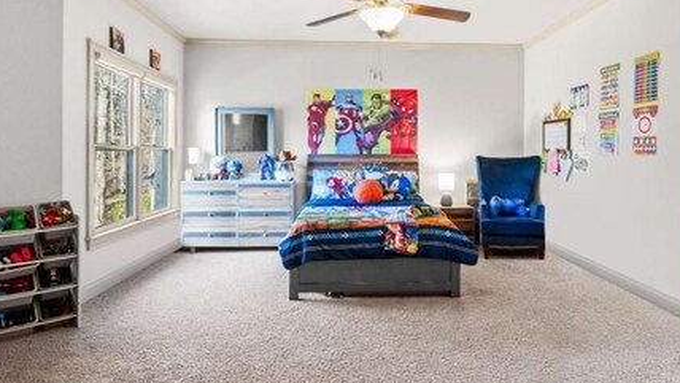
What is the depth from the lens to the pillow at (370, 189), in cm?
523.4
